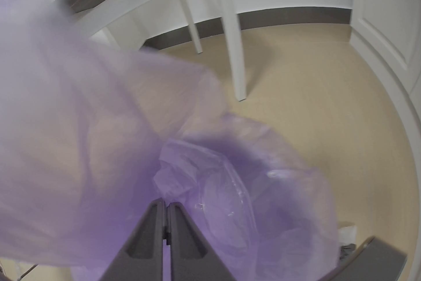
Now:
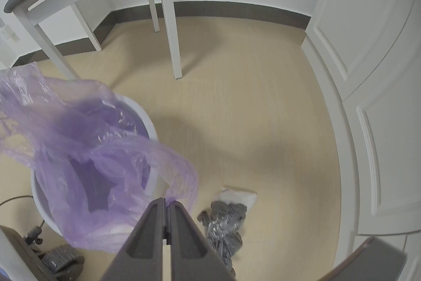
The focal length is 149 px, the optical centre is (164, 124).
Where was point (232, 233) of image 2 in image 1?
out of view
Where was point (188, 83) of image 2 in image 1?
[254, 104]
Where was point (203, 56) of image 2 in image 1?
[261, 71]
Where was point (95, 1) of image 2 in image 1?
[129, 30]
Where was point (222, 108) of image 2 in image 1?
[302, 128]
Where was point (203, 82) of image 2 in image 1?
[272, 100]
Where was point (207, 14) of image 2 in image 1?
[247, 27]
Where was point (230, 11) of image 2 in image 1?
[270, 19]
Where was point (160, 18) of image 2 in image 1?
[198, 39]
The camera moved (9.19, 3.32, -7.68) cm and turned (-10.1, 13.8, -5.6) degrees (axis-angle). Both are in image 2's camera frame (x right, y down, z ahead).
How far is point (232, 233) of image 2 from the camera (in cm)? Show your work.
Match in image 1: out of view, so can't triangulate
Depth by eye ≈ 25.1 cm
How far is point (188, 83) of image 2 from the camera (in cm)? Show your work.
Match in image 1: (254, 104)
Lens distortion: too large to triangulate
Depth by eye ≈ 52.4 cm
